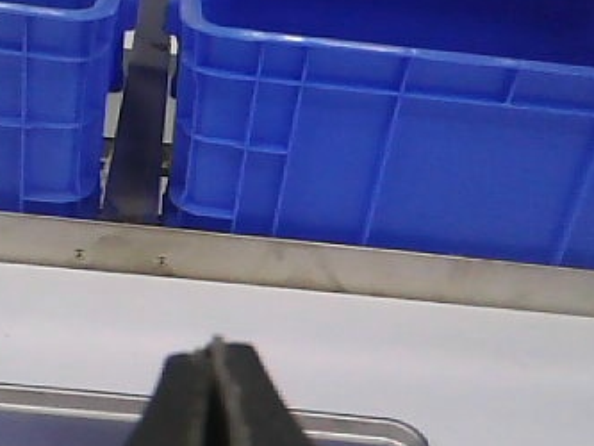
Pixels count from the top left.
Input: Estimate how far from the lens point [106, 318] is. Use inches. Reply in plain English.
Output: From the viewpoint of this photo, point [106, 318] is 21.2 inches away.
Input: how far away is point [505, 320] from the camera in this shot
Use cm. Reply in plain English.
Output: In this image, the depth of point [505, 320] is roughly 62.3 centimetres.
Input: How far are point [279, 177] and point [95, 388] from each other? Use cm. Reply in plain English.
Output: The vector from point [279, 177] to point [95, 388] has a length of 19.1 centimetres.
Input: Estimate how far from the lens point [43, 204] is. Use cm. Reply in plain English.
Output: The depth of point [43, 204] is 58.1 centimetres.
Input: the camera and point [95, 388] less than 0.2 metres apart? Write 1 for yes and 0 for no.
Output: 0
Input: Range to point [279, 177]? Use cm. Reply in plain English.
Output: From the viewpoint of this photo, point [279, 177] is 58.6 centimetres away.
